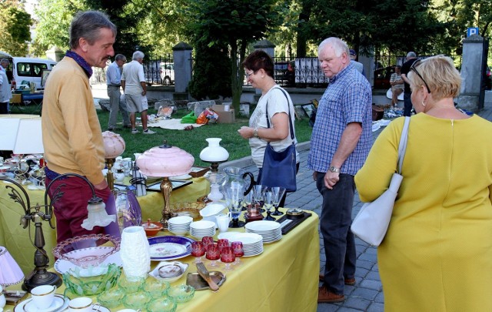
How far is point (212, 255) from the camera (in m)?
2.273
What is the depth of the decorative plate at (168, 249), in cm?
242.8
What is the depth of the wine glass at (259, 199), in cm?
306.6
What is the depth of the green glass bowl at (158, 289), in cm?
192.0
